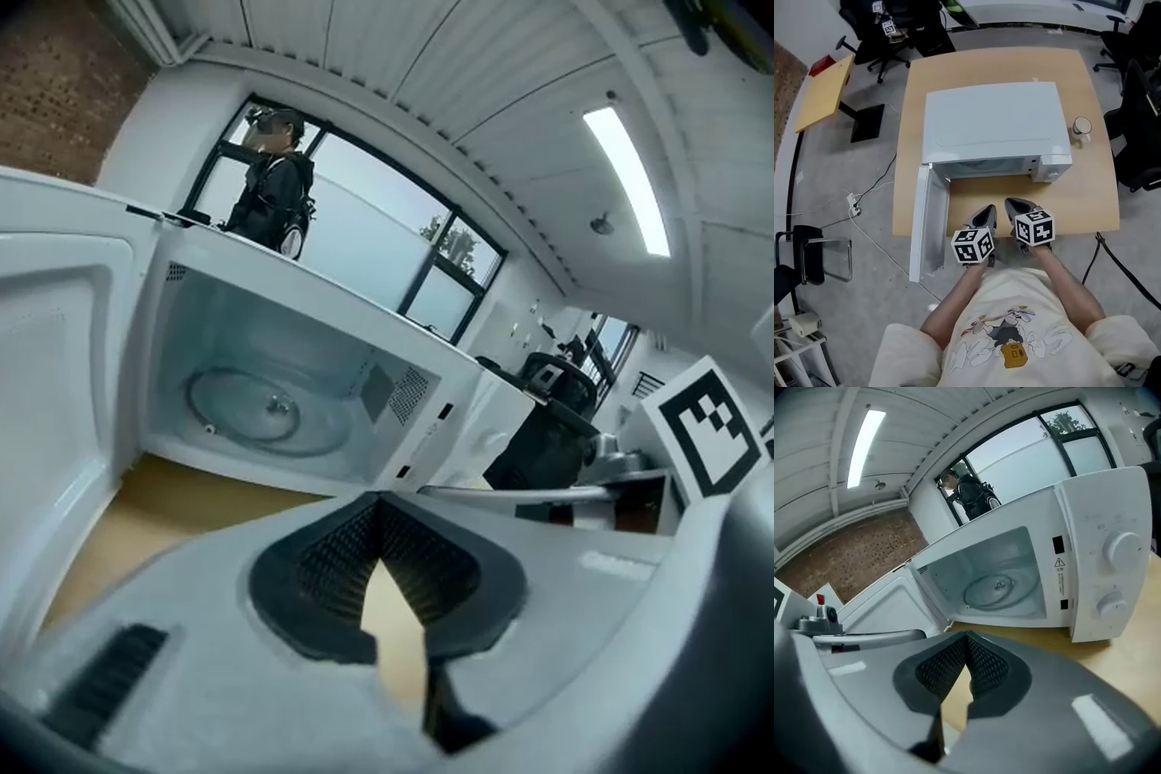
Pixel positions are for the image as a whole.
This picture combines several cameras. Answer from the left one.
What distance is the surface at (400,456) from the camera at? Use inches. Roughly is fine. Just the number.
11
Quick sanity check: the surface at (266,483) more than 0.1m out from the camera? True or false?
True
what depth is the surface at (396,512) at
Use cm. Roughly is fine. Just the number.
9
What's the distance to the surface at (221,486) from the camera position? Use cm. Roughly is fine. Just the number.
21
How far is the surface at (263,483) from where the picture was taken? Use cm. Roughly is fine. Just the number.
23
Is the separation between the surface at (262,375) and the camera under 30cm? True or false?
False
